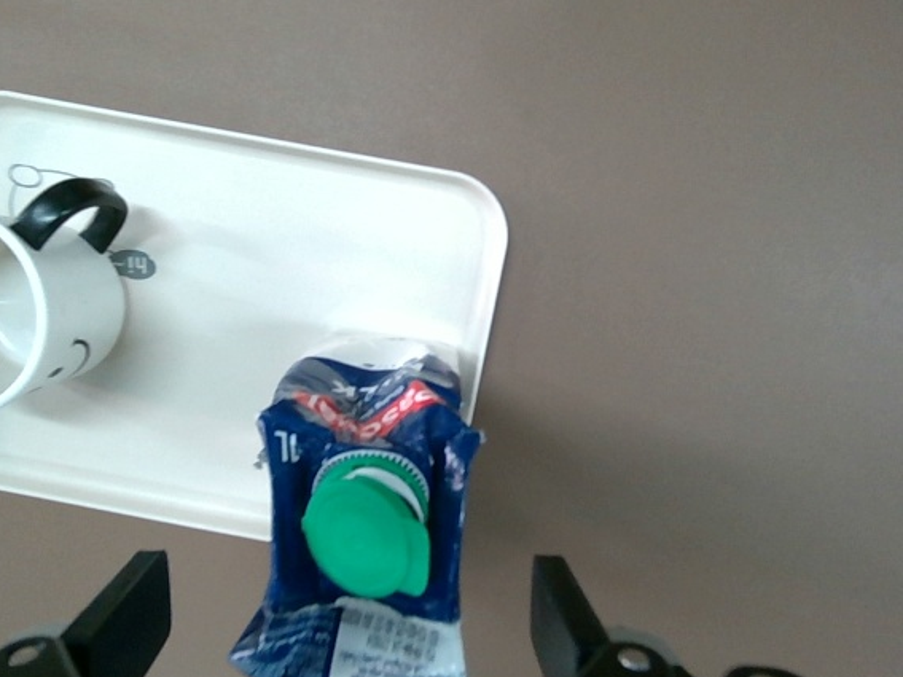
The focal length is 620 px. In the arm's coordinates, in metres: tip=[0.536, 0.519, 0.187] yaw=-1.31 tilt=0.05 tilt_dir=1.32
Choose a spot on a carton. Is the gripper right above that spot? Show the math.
Carton: pixel (370, 521)
Spot straight below the gripper: (356, 570)
Error right in the image ≈ 0.004 m
Error up in the image ≈ 0.015 m
Image right, in the arm's axes = (cos(yaw), sin(yaw)) = (cos(-1.31), sin(-1.31)) = (0.258, -0.966)
Image up, in the arm's axes = (-sin(yaw), cos(yaw)) = (0.966, 0.258)
Move = error right · image right + error up · image up = 0.004 · (0.258, -0.966) + 0.015 · (0.966, 0.258) = (0.016, 0.000) m
New position = tip + move = (0.536, 0.519) + (0.016, 0.000) = (0.552, 0.519) m
Length of the move = √(0.016² + 0.000²) = 0.016 m
Lined up (within 0.02 m)? 0.016 < 0.02, so yes
